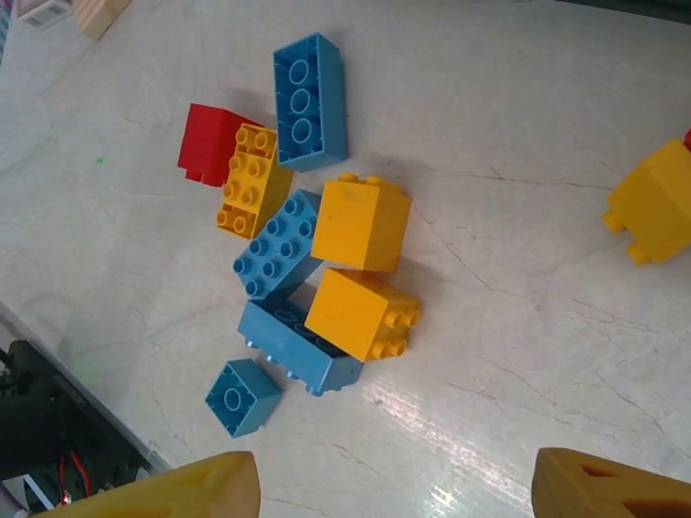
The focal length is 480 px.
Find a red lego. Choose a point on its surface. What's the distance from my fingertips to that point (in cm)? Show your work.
Where the fingertips would meet: at (394, 476), depth ~ 9.3 cm
Red lego: at (211, 127), depth ~ 27.2 cm
Forward = object depth - fingertip depth = 27.2 - 9.3 = 17.9 cm
Right of the fingertips ~ -10.1 cm
Down from the fingertips ~ -13.0 cm
Straight-line distance = sqrt(forward**2 + right**2 + down**2) = sqrt(17.9**2 + (-10.1)**2 + (-13.0)**2) = 24.3 cm
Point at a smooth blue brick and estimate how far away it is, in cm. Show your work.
Pixel: (309, 67)
Opposite edges: (307, 37), (313, 168)
Size in the image = sqrt((313 - 307)**2 + (168 - 37)**2) = 131 px
True size ~ 6.7 cm
Depth = focal length * true size / size in the image = 480 * 6.7 / 131 = 24.5 cm
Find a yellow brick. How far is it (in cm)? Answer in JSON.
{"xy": [668, 202], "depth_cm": 16.1}
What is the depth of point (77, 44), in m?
0.404
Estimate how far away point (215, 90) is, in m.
0.318
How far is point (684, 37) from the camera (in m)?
0.185
